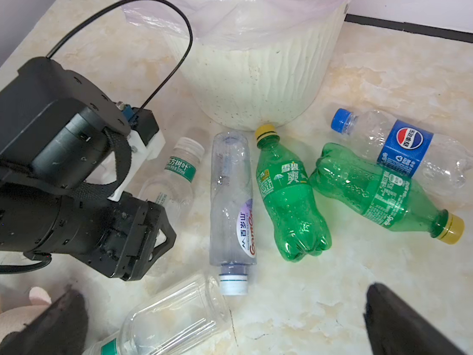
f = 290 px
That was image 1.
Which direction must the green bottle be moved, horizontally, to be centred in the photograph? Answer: left
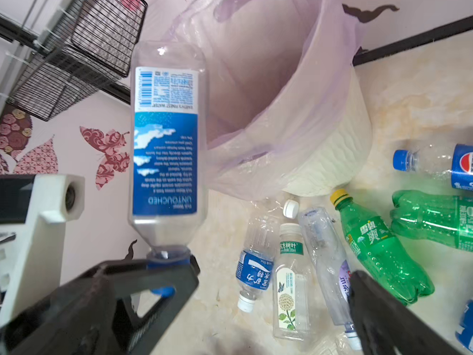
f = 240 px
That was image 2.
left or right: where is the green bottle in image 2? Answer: right
